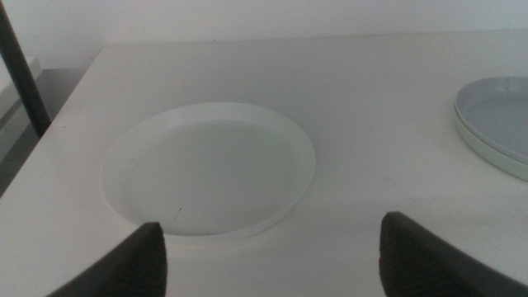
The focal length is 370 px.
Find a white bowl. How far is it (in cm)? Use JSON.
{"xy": [209, 167], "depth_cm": 34.9}
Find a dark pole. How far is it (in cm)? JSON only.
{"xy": [20, 70], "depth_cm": 37.3}
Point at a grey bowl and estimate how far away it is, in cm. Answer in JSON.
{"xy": [499, 107], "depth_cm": 42.8}
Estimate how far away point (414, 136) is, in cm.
38.8
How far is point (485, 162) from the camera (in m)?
0.351
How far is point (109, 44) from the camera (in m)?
0.594
